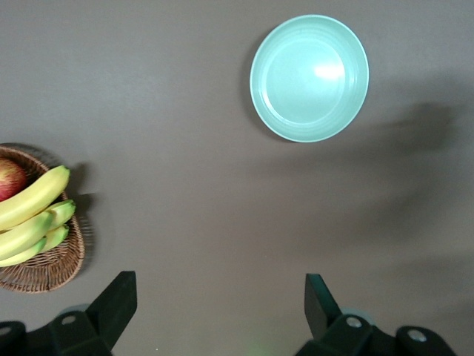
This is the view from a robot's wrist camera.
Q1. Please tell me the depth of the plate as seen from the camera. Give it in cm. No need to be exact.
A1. Depth: 48 cm.

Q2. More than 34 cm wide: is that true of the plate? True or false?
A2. False.

